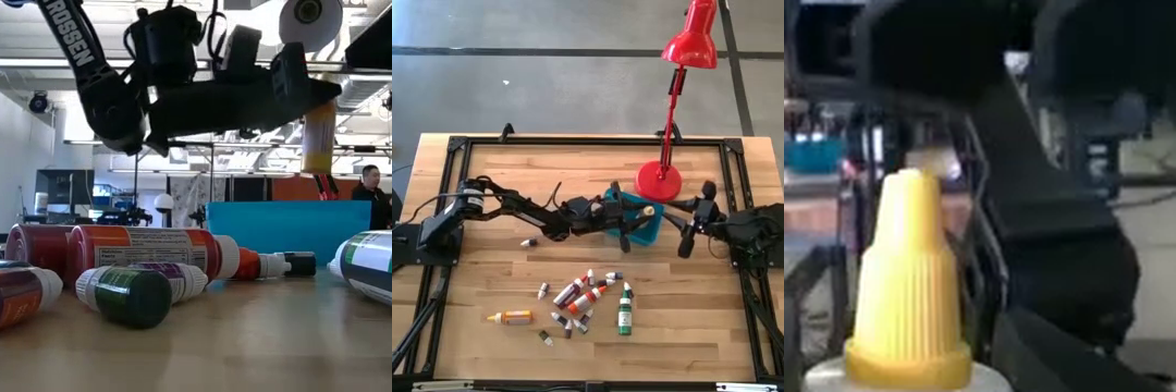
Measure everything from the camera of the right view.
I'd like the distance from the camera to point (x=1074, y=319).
In camera coordinates, point (x=1074, y=319) has a depth of 0.39 meters.
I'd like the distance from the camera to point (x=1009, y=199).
In camera coordinates, point (x=1009, y=199) has a depth of 0.40 meters.
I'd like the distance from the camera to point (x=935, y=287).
In camera coordinates, point (x=935, y=287) has a depth of 0.09 meters.
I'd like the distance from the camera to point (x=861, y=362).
In camera coordinates, point (x=861, y=362) has a depth of 0.09 meters.
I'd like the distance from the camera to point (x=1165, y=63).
In camera coordinates, point (x=1165, y=63) has a depth of 0.14 meters.
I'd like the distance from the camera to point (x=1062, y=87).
In camera coordinates, point (x=1062, y=87) has a depth of 0.12 meters.
